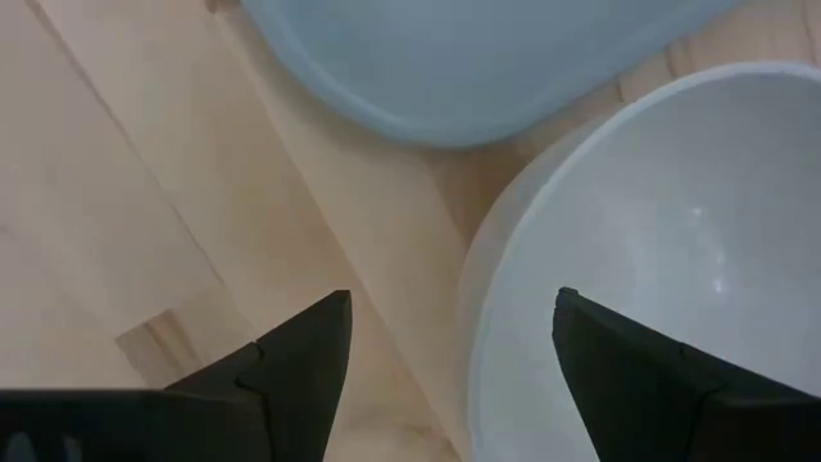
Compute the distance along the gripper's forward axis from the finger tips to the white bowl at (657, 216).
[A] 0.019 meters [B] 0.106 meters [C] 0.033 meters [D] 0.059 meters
D
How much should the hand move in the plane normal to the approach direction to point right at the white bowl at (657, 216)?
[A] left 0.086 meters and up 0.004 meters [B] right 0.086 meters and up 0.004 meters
B
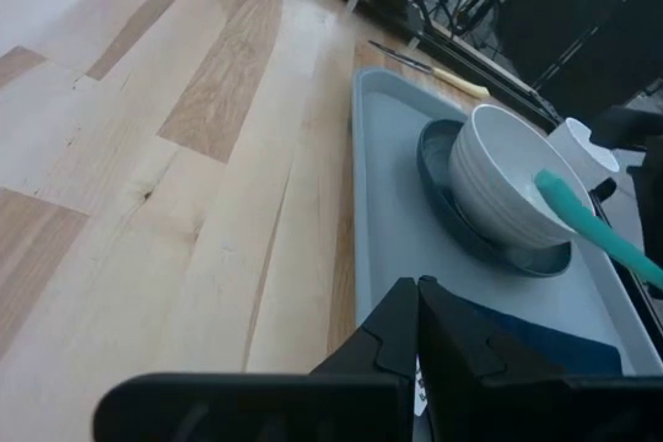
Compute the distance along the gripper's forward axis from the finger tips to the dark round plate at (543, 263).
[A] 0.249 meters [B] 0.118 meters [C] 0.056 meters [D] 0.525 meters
A
